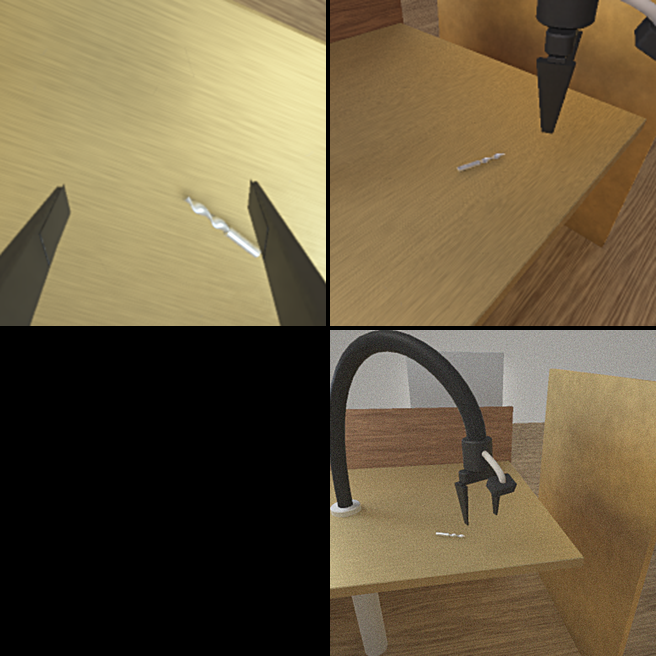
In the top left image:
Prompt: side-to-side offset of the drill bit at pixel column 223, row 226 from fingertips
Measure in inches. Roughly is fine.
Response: right: 2 inches

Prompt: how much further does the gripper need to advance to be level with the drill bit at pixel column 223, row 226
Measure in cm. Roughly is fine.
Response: 8 centimetres

